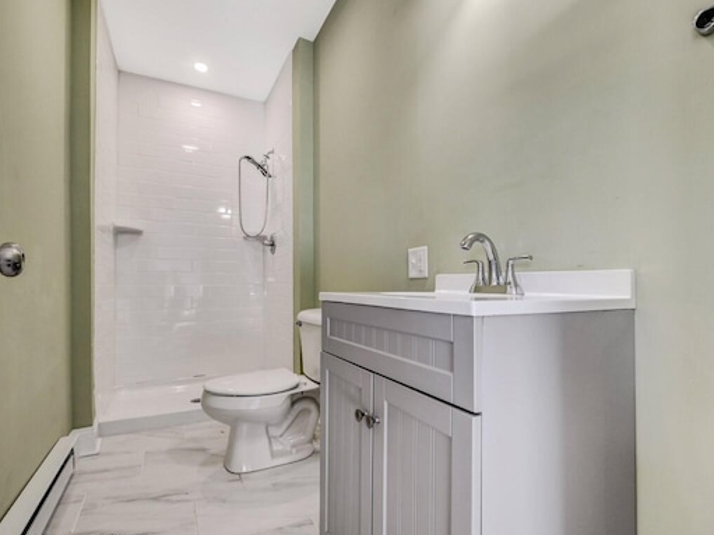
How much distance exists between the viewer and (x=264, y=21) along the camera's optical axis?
2.32 metres

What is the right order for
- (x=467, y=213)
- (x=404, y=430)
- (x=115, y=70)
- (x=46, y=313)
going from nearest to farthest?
(x=404, y=430), (x=467, y=213), (x=46, y=313), (x=115, y=70)

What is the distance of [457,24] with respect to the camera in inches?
50.4

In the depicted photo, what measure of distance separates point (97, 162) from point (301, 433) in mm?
1870

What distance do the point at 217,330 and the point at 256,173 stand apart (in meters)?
1.33

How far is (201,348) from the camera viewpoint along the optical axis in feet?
9.95

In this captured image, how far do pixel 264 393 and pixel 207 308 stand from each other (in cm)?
156

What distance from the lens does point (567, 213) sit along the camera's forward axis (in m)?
0.94

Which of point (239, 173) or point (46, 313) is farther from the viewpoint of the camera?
point (239, 173)

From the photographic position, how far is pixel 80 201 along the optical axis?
6.39 feet

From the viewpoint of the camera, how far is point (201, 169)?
309 centimetres

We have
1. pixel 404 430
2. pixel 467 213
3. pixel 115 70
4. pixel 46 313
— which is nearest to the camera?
pixel 404 430

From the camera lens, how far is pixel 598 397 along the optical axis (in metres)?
0.75

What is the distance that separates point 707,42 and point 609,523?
0.91 m

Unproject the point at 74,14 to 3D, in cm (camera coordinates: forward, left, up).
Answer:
(193, 141, 126)

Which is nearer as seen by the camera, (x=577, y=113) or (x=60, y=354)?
(x=577, y=113)

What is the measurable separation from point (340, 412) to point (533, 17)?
116cm

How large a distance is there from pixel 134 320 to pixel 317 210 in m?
1.63

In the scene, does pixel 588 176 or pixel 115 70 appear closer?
pixel 588 176

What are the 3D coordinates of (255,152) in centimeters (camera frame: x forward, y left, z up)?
(330, 87, 97)

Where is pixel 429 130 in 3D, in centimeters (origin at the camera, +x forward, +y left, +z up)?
(141, -26, 49)

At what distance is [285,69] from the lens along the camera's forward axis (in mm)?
2748

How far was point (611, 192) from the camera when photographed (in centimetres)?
85
